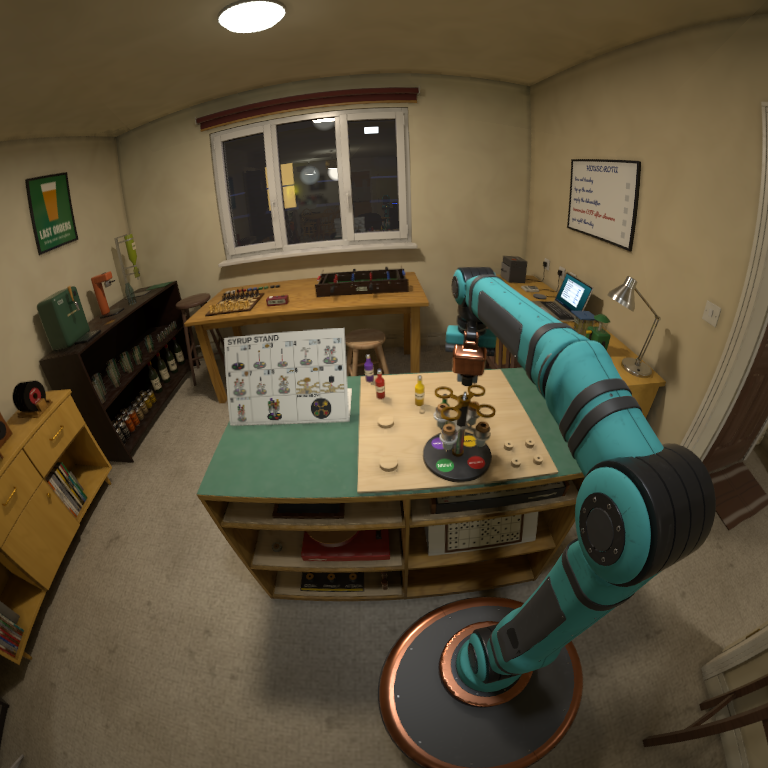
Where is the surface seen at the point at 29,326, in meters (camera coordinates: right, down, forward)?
(-2.362, -0.383, 1.378)

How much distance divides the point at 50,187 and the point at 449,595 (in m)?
3.562

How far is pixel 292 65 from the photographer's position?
1549 mm

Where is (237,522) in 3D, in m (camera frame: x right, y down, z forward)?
(-0.455, 0.431, 0.939)

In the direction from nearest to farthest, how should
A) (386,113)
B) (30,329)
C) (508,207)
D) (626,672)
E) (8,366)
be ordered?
1. (626,672)
2. (8,366)
3. (30,329)
4. (386,113)
5. (508,207)

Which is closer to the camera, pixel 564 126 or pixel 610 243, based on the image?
pixel 610 243

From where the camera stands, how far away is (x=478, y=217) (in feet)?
8.471

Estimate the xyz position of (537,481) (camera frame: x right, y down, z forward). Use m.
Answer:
(0.424, 0.269, 0.855)

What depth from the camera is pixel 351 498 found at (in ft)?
2.789

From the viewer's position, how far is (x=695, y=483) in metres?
0.196

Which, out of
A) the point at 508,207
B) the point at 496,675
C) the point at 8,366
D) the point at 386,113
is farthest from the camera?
the point at 508,207

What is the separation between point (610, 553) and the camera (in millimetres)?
219

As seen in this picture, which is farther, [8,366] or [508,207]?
[508,207]

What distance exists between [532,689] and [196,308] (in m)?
3.551

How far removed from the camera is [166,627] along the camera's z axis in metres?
1.066

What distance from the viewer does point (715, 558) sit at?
1080mm

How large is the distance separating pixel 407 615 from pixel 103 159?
12.905 ft

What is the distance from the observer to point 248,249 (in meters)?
2.654

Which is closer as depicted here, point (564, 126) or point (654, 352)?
point (654, 352)

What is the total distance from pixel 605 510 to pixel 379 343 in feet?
6.998

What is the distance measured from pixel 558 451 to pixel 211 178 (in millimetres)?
3074

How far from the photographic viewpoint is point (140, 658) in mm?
900

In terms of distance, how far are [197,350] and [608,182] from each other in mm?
3712
